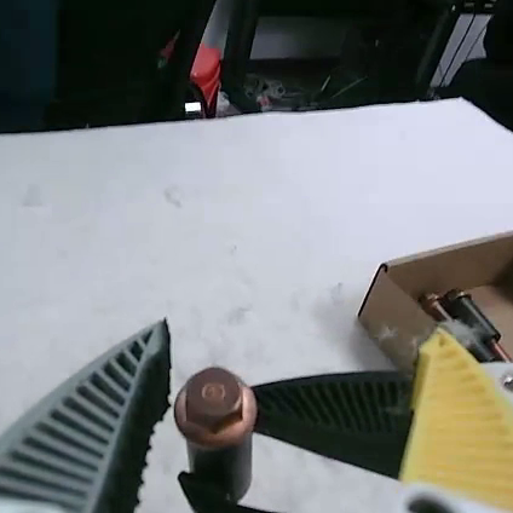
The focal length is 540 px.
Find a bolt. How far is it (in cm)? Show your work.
Pixel: (213, 391)
Edges: (213, 368), (213, 432)
Span in the image = 432 - 368 = 64 px
Physical span ≈ 1.6 cm
Distance = focal length × physical span / span in the image = 540 × 1.6 / 64 = 13.5 cm
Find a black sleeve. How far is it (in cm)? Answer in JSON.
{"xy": [509, 17], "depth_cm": 172.2}
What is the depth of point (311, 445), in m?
0.158
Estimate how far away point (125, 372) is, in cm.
10.8
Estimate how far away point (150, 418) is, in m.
0.107
